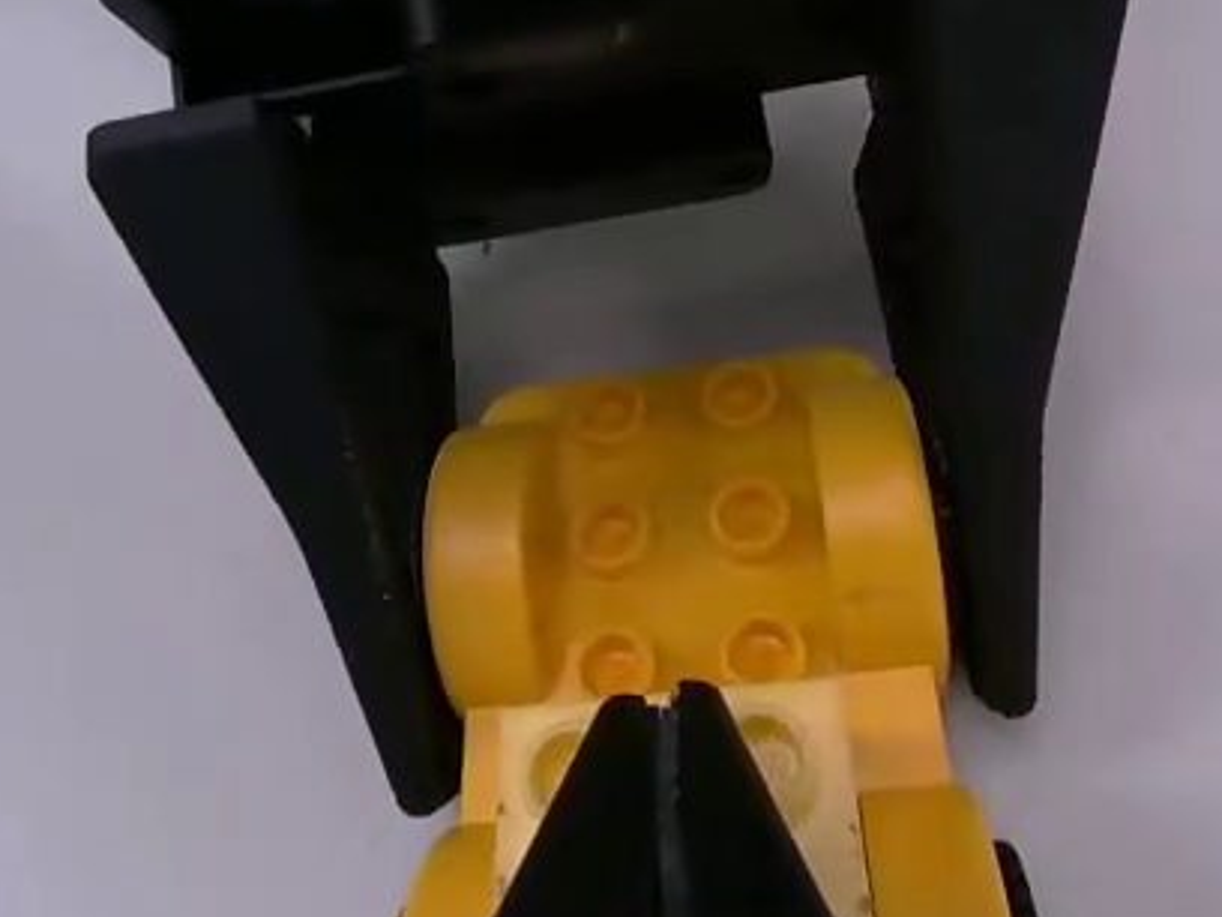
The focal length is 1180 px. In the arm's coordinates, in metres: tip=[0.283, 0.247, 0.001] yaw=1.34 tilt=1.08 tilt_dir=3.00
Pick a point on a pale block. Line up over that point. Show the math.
Pale block: at (816, 747)
Where the gripper would land: (726, 860)
Gap right in the image: about 0.013 m
Gap up in the image: about 0.003 m
Image right, in the arm's axes = (cos(yaw), sin(yaw)) = (cos(1.34), sin(1.34)) = (0.229, 0.973)
Image up, in the arm's axes = (-sin(yaw), cos(yaw)) = (-0.973, 0.229)
Move = gap right * image right + gap up * image up = 0.013 * (0.229, 0.973) + 0.003 * (-0.973, 0.229) = (0.000, 0.013) m
Goal = tip + move = (0.283, 0.247) + (0.000, 0.013) = (0.283, 0.260) m
Length of the move = sqrt(0.000^2 + 0.013^2) = 0.013 m
Lined up already (within 0.02 m)? 0.013 < 0.02, so yes
